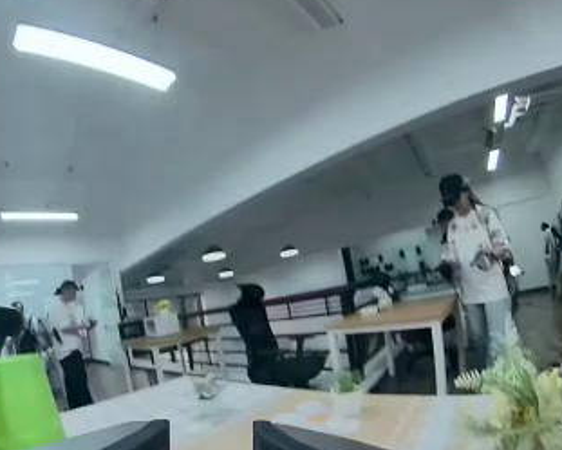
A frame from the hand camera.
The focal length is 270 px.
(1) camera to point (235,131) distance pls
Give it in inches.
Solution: The depth is 134.0 inches.
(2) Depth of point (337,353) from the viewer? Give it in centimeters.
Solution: Somewhere near 184.5 centimeters.
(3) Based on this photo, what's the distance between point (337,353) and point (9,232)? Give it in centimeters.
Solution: About 533.0 centimeters.
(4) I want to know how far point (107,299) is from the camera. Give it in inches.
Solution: That's 172.9 inches.
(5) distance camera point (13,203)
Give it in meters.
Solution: Estimated at 3.387 meters.
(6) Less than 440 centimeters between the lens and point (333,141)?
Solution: Yes
